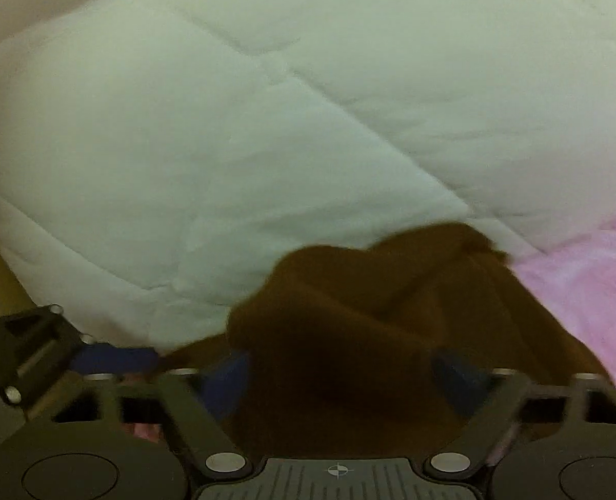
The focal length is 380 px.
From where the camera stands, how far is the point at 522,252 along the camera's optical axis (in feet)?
0.907

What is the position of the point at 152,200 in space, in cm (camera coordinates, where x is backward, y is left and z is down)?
(-21.6, 9.4, -3.0)

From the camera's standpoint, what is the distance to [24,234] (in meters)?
0.228

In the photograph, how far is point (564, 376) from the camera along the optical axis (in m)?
0.161

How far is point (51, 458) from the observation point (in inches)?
1.95

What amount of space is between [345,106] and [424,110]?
0.145ft

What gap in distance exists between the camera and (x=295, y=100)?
7.57 inches

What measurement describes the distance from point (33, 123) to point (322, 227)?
205 millimetres

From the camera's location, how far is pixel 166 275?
0.250 metres

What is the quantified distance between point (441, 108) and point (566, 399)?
17.1 centimetres

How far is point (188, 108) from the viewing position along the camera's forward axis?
0.630 ft

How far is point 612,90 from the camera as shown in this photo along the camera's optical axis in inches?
7.42

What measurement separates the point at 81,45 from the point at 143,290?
0.172 m

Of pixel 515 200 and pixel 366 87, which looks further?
pixel 515 200

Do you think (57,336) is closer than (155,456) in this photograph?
No

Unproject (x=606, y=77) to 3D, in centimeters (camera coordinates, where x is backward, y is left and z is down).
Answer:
(-18.4, -20.3, -12.3)

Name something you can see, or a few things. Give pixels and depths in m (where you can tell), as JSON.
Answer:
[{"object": "garment", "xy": [380, 315]}, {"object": "pale green quilted pillow", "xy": [338, 85], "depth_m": 0.190}]
